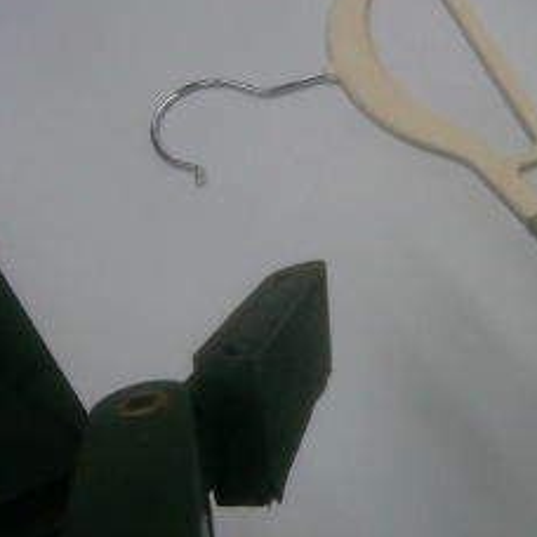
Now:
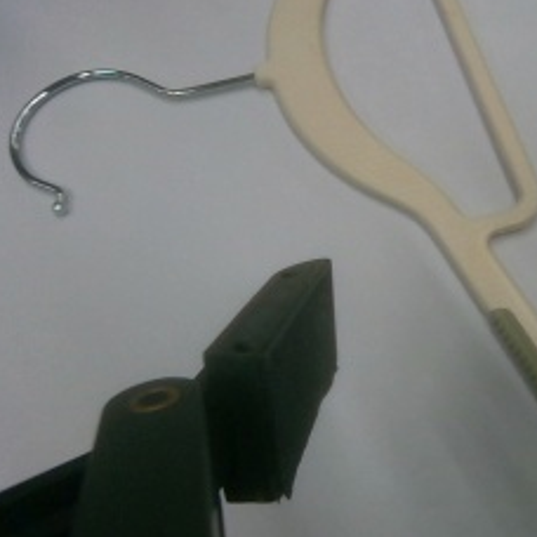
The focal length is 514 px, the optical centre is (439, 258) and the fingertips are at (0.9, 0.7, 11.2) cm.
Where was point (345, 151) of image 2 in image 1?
[402, 120]
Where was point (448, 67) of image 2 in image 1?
[467, 55]
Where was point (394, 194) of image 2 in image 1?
[444, 146]
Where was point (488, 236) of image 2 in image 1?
[518, 169]
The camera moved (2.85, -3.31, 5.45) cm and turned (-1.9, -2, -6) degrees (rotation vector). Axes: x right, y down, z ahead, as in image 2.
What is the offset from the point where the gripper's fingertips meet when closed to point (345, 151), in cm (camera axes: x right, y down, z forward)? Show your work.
Match in image 1: (402, 120)
Lens distortion: small
With the camera's turn undone = (402, 120) rotated by (1.9, 2, 6) degrees = (435, 100)
Disparity in x = 435 - 345 = 90 px
Pixels from centre = 435 - 439 = -4 px
Depth = (focal length * move right - pixels from centre * move ahead) / disparity = (514 * 2.85 - (-4) * 5.45) / 90 = (1464.9 - (-21.8)) / 90 = 1486.7 / 90 = 16.5 cm
Right of the camera = (x - centre x) * depth / focal length = (345 - 439) * 16.5 / 514 = -3.0 cm
Down from the camera = (y - centre y) * depth / focal length = (151 - 258) * 16.5 / 514 = -3.4 cm
From the fingertips = (right, down, depth) - fingertips = (-3.0, -3.4, 16.5) - (0.9, 0.7, 11.2) = (-3.9, -4.1, 5.3) cm
Between the fingers? no
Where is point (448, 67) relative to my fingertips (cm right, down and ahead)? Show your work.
Match in image 1: (467, 55)
Lens distortion: small
With the camera's turn undone = (467, 55) rotated by (1.9, 2, 6) degrees = (508, 39)
Disparity in x = 508 - 448 = 60 px
Pixels from centre = 508 - 439 = 69 px
Depth = (focal length * move right - pixels from centre * move ahead) / disparity = (514 * 2.85 - 69 * 5.45) / 60 = (1464.9 - 376.05) / 60 = 1088.85 / 60 = 18.1 cm
Right of the camera = (x - centre x) * depth / focal length = (448 - 439) * 18.1 / 514 = 0.3 cm
Down from the camera = (y - centre y) * depth / focal length = (67 - 258) * 18.1 / 514 = -6.7 cm
From the fingertips = (right, down, depth) - fingertips = (0.3, -6.7, 18.1) - (0.9, 0.7, 11.2) = (-0.6, -7.4, 6.9) cm
Between the fingers? no
